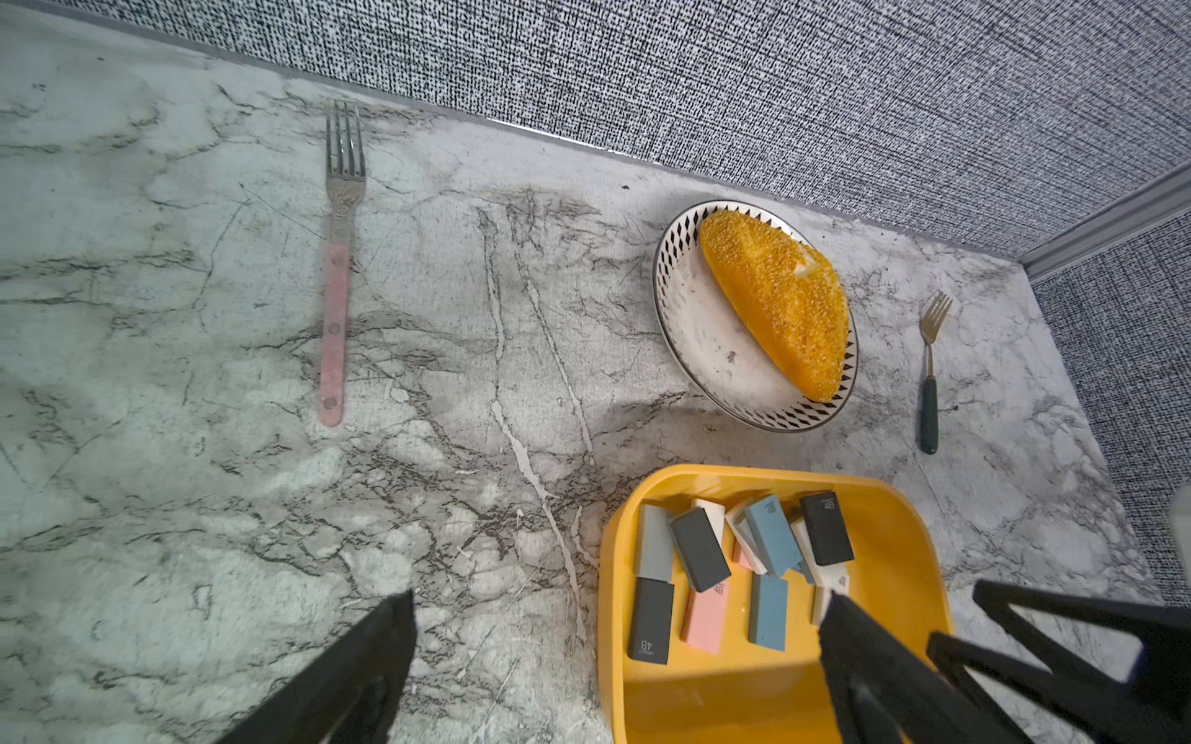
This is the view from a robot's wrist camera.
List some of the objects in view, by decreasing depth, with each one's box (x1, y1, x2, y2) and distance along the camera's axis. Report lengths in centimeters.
1. fork with black handle: [919, 292, 952, 454]; 47.5 cm
2. white patterned plate: [653, 200, 859, 432]; 35.0 cm
3. bread roll: [699, 211, 849, 402]; 30.9 cm
4. blue rectangular block: [749, 574, 788, 652]; 29.4 cm
5. fork with black handle: [318, 102, 366, 427]; 29.3 cm
6. black rectangular block: [800, 492, 854, 565]; 29.0 cm
7. white rectangular block: [725, 502, 766, 574]; 29.0 cm
8. yellow plastic bin: [597, 465, 952, 744]; 27.7 cm
9. blue rectangular block: [745, 495, 804, 577]; 27.5 cm
10. pink rectangular block: [680, 580, 728, 655]; 27.2 cm
11. black rectangular block: [670, 507, 731, 593]; 26.2 cm
12. black rectangular block: [628, 577, 674, 665]; 25.6 cm

